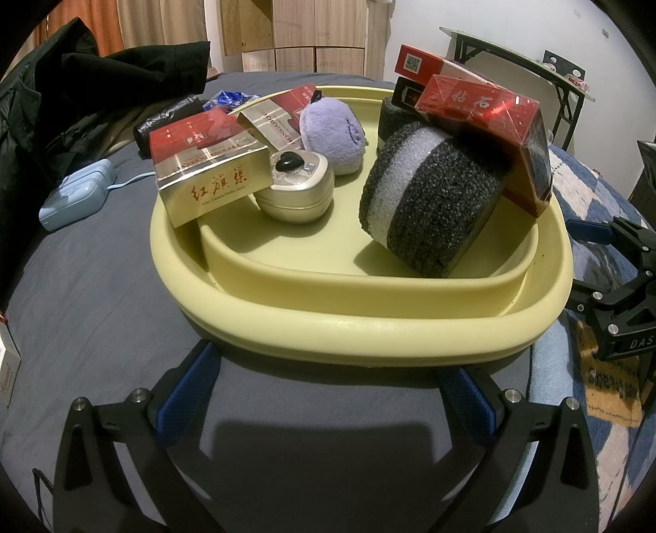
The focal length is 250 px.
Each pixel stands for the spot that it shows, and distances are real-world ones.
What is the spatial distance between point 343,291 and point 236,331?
0.043m

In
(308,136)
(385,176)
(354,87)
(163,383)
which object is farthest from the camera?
(354,87)

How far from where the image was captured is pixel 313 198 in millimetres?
134

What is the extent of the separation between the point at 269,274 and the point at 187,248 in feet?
0.166

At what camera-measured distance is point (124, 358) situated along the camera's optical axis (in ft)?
0.323

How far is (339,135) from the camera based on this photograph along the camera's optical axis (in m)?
0.150

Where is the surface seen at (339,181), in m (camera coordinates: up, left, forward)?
(0.064, -0.011, 0.173)

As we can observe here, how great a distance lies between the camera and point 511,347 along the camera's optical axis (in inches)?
2.88

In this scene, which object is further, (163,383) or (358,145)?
(358,145)

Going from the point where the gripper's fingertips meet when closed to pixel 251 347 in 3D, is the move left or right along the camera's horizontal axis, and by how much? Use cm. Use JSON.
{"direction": "left", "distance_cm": 2.5}

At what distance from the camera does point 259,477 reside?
0.073 metres

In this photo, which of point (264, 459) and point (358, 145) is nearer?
point (264, 459)

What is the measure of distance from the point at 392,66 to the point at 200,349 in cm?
223.0

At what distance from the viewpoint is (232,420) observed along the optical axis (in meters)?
0.088

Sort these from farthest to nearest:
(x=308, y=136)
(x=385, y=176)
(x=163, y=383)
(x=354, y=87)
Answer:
1. (x=354, y=87)
2. (x=308, y=136)
3. (x=385, y=176)
4. (x=163, y=383)

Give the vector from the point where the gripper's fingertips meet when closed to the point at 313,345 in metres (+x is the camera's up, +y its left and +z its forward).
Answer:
(0.011, 0.003, -0.053)

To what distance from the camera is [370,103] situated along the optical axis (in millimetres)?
214

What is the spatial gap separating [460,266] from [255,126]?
15.7 centimetres

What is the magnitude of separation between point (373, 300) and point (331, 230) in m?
0.061

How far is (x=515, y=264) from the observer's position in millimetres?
106

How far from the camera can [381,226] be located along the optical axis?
102 mm

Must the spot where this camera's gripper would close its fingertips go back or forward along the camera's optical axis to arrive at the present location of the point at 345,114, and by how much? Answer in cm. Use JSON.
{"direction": "forward", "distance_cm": 2.3}

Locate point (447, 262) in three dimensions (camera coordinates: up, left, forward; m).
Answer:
(0.003, -0.049, 0.091)

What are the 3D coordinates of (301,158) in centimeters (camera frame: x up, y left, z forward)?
(6.5, 1.3, 13.6)

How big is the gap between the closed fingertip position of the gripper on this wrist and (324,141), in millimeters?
121

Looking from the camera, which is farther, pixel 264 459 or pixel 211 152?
pixel 211 152

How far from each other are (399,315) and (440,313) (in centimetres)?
1.9
